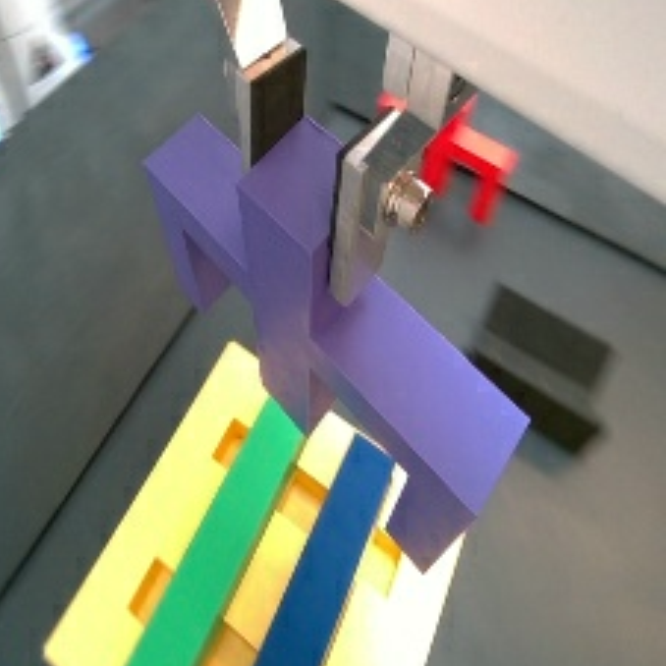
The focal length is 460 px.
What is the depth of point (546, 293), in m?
0.52
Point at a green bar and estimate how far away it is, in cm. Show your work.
Location: (166, 655)
Opposite edges: (189, 546), (241, 573)
Size in the image = √((241 - 189)² + (573 - 546)²) = 59 px
True size ≈ 3.9 cm
Depth = focal length × true size / size in the image = 460 × 3.9 / 59 = 30.4 cm
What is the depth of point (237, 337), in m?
0.50
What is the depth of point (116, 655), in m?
0.32
